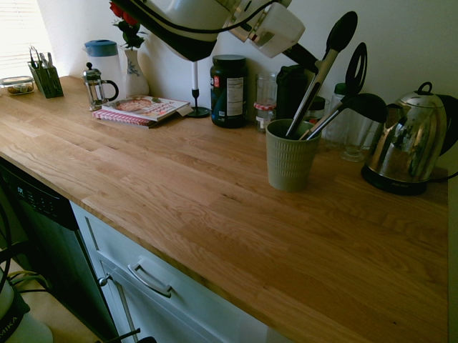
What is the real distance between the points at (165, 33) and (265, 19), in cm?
17.9
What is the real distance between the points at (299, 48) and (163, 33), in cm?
28.4
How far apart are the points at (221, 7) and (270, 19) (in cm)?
9.1
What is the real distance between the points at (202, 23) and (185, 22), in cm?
2.7
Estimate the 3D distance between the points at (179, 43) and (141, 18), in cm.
7.2
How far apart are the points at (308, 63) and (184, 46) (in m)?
0.27
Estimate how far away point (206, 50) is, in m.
0.50
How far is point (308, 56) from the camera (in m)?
0.59
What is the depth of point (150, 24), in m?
0.44
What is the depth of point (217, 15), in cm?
47.0
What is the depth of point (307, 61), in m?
0.59
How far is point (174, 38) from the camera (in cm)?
46.9
